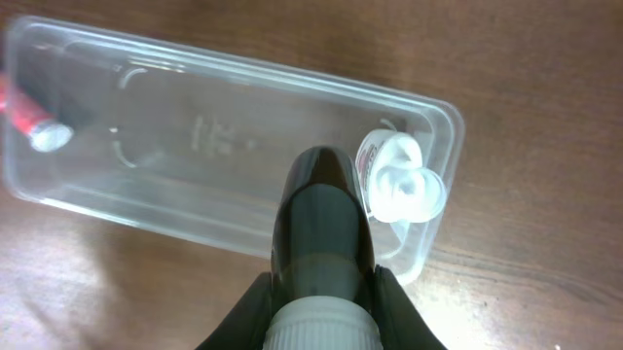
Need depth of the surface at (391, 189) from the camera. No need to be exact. 8 inches.
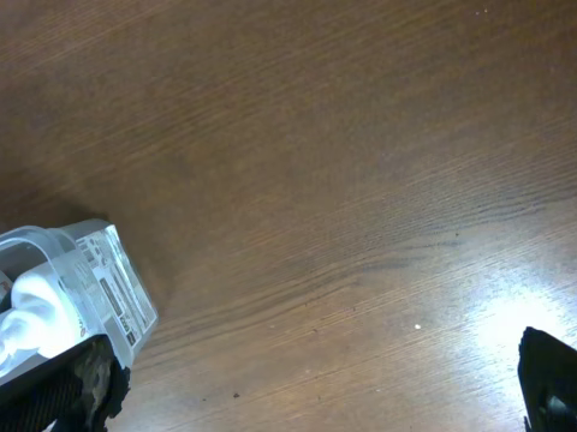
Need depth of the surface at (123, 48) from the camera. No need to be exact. 13 inches.
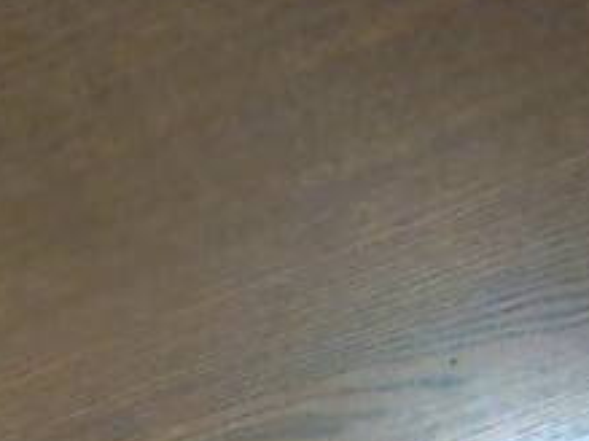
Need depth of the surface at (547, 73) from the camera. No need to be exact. 14 inches.
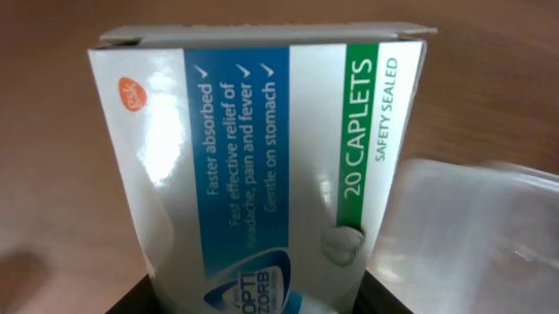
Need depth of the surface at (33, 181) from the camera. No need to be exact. 9 inches.
